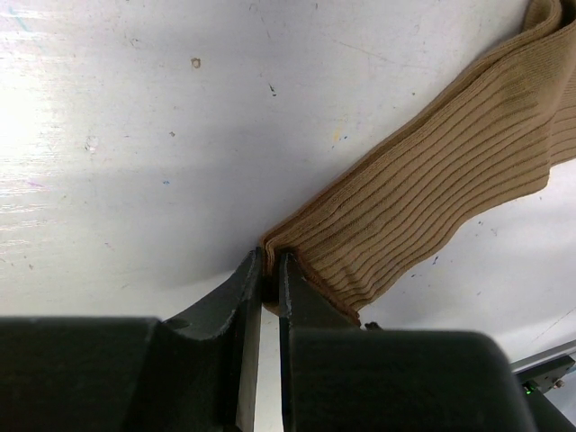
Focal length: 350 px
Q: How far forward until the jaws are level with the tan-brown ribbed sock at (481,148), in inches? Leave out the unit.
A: 1.8
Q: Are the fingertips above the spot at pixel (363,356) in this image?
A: yes
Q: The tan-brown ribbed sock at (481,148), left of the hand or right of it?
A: right
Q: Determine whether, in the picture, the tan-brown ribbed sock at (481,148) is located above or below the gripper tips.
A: above
